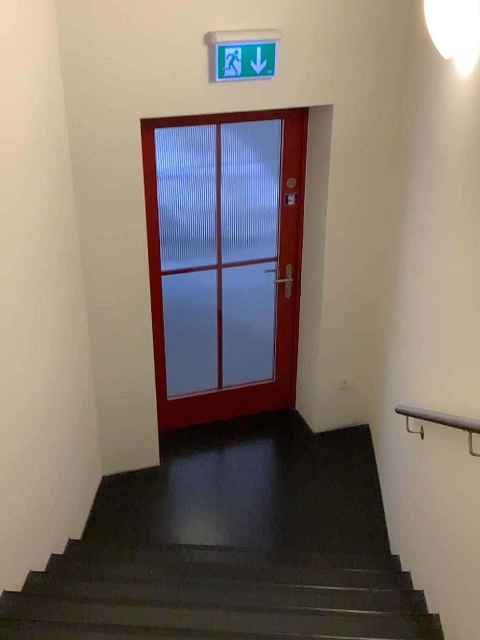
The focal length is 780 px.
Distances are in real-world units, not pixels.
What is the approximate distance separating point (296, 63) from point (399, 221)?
0.97 m

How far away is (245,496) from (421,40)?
2.64 meters

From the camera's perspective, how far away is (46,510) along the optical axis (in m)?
3.55

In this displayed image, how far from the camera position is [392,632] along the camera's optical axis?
2.79m

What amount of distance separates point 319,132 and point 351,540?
7.25 ft

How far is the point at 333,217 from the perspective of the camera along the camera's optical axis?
4.52 m

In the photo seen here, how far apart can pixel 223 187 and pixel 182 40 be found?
51.3 inches

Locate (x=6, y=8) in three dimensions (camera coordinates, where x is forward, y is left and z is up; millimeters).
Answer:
(2815, 843, 1127)

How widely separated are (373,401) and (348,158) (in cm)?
158

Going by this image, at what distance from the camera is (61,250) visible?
3648 millimetres

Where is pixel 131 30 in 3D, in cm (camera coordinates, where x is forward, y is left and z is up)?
(360, 50, 134)

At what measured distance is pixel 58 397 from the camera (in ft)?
11.9

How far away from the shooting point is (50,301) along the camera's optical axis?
3.50 meters

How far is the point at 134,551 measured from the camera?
373cm

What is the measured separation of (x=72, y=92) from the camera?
3635mm

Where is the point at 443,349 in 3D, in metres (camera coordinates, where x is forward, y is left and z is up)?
(2.86, -0.75, -0.11)

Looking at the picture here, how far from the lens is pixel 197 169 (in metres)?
4.79
